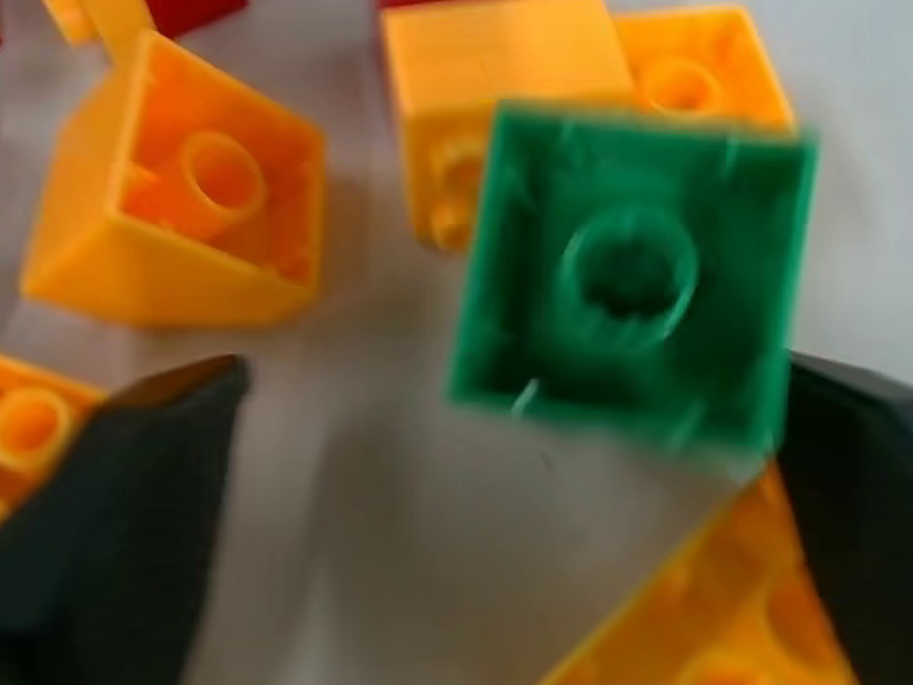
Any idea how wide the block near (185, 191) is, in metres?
0.039 metres
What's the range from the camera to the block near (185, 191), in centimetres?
10.5 centimetres
